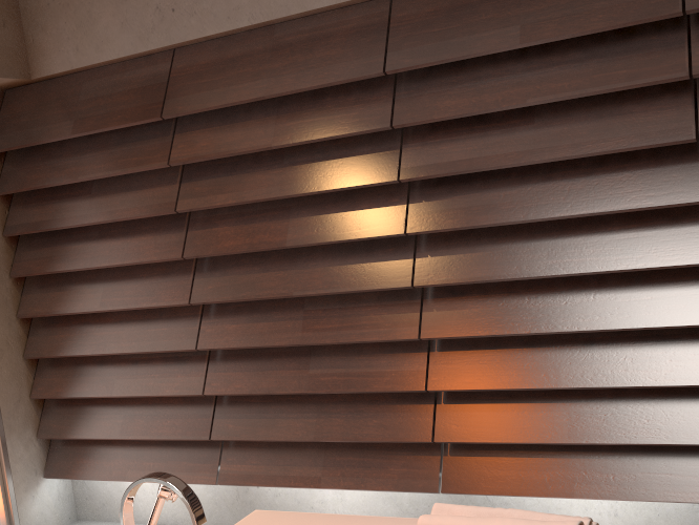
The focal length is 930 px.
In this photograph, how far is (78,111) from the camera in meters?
3.95

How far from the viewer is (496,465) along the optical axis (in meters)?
3.32

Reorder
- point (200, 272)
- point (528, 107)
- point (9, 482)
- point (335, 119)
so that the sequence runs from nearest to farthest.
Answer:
point (528, 107), point (335, 119), point (200, 272), point (9, 482)

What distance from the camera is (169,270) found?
3876mm

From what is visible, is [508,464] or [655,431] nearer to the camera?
[655,431]

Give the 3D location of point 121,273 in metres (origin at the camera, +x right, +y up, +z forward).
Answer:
(-0.99, -0.05, 4.00)

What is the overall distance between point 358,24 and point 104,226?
1.45m

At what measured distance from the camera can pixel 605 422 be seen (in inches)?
123

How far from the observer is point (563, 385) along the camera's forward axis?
313 cm

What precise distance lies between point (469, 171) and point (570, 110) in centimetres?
38

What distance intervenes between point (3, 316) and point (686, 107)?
9.73 ft

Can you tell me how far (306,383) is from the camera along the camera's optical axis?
358 cm

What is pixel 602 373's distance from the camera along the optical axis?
3.09 meters

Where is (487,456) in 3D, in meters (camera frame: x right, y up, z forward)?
(0.49, -0.69, 3.35)

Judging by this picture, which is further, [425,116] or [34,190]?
[34,190]

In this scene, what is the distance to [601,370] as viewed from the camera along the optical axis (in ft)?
10.2

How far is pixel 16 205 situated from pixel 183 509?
158 cm

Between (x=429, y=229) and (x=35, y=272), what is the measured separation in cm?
190

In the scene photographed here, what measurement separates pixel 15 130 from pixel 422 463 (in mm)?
2303

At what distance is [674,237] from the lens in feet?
9.71

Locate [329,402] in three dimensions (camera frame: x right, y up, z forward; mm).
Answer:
(-80, -545, 3618)

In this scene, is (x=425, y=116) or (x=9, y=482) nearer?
(x=425, y=116)

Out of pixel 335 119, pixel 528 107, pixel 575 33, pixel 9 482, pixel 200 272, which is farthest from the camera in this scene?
pixel 9 482
